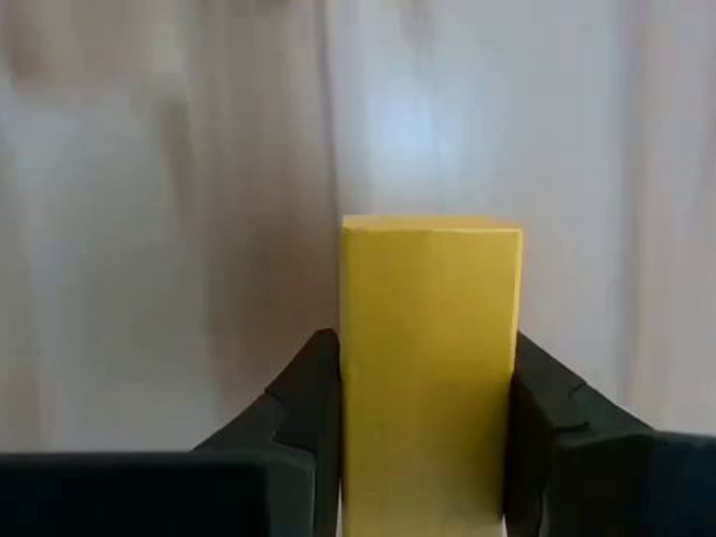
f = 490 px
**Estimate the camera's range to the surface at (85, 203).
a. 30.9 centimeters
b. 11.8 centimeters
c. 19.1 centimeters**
b

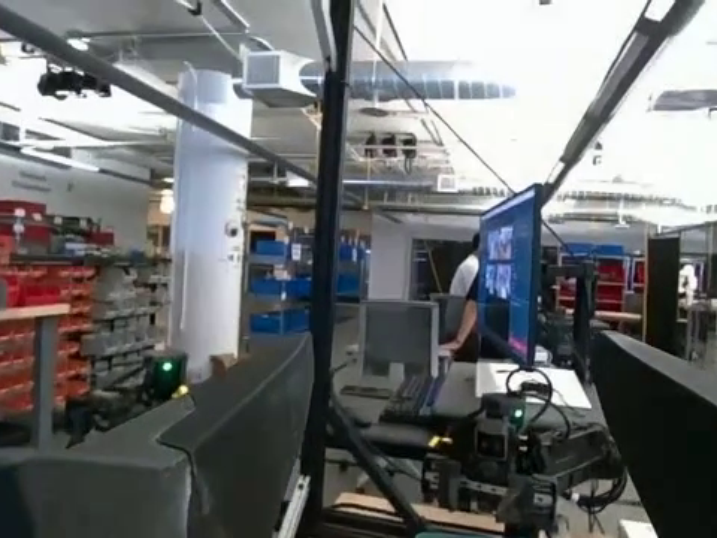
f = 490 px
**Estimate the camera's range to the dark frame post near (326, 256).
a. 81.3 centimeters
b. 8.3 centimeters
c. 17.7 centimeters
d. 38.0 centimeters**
a

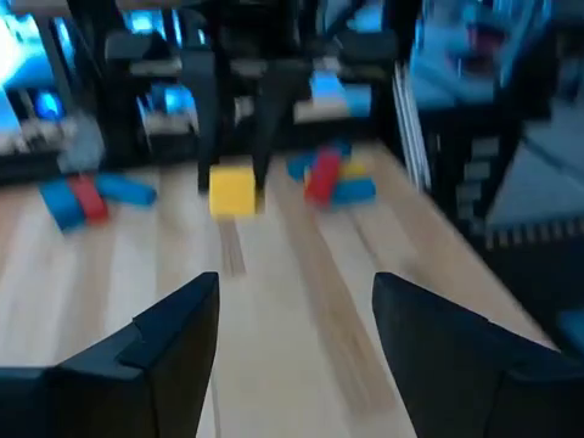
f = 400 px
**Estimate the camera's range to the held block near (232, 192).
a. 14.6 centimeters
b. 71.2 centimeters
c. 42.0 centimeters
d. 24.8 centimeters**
d

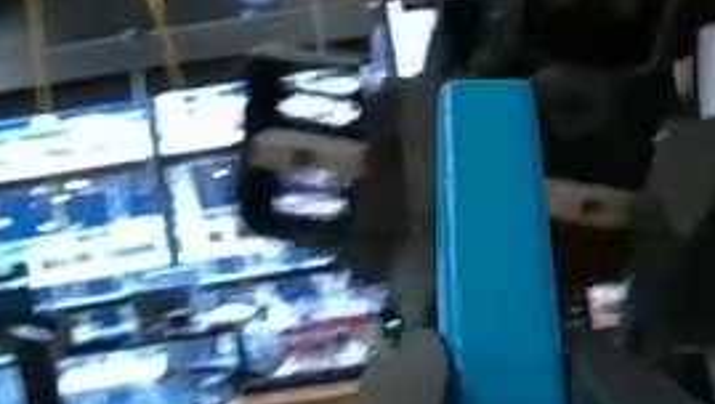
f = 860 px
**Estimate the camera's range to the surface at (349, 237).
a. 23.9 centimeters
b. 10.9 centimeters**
a

